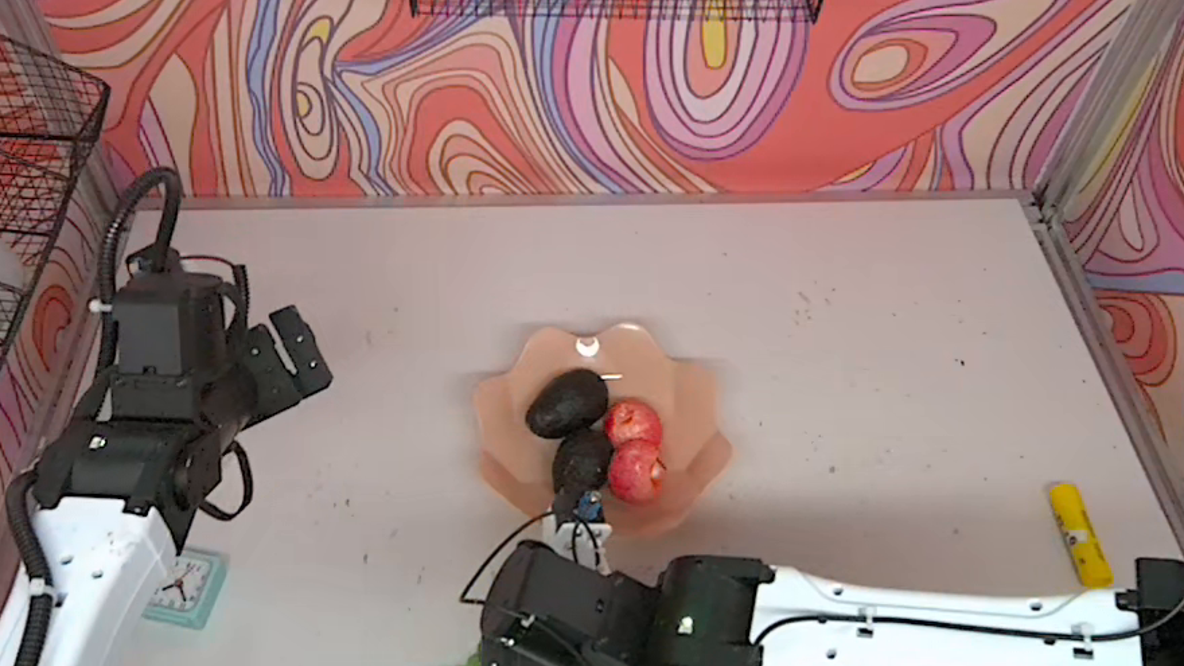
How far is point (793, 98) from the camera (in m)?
1.182
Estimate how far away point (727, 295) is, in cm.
115.6
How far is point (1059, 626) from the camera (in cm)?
45.9
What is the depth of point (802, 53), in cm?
113.2
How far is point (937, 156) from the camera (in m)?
1.256
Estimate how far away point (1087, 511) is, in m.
0.957
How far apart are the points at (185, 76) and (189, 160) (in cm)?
13.0
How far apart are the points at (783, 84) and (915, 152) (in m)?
0.217
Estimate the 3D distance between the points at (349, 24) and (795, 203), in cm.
59.4
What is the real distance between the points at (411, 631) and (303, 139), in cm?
60.8
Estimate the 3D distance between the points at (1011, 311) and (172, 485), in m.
0.951
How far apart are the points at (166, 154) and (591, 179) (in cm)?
52.9
